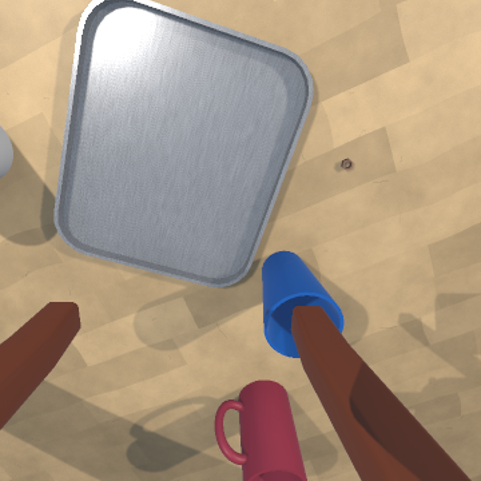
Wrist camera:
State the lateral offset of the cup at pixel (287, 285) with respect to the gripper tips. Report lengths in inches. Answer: right by 2.6 in
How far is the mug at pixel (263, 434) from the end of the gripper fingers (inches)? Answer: 12.5 in
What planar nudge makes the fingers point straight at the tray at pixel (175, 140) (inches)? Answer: left by 1.2 in, then up by 1.6 in
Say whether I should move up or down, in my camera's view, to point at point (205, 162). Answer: up
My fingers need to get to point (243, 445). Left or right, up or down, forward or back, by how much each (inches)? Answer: right by 1.4 in, then down by 11.0 in, then forward by 6.9 in
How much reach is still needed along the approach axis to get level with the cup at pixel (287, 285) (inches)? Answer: 6.1 in
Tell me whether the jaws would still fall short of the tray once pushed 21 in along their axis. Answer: nope
